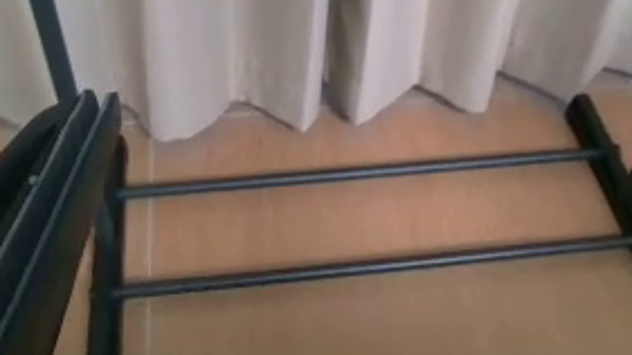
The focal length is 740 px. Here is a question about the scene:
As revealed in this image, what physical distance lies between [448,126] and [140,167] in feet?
1.636

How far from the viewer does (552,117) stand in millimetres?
1229

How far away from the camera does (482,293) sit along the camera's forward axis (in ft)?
3.320

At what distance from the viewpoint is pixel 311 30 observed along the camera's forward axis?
100.2 cm

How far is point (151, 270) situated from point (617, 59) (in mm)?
850

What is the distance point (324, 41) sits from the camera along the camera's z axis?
3.534ft

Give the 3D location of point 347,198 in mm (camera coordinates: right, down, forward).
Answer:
(47, 30, 1110)

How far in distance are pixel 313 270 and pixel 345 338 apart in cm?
10.4

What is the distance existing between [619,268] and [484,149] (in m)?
0.274

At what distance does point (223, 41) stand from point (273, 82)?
0.319ft

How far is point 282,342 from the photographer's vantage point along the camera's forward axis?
96.0 cm

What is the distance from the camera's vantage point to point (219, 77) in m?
1.109

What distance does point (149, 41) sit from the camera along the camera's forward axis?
0.983m

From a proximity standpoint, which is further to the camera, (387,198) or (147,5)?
(387,198)

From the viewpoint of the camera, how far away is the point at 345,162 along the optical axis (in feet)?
3.788

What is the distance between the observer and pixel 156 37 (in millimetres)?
979

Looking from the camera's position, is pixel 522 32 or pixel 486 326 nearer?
pixel 486 326

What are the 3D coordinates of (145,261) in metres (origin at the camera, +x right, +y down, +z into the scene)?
(-0.237, 0.115, 1.034)

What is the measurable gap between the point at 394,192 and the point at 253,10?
1.128ft

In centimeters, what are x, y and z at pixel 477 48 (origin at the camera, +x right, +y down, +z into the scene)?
(24.1, -19.4, 108.7)
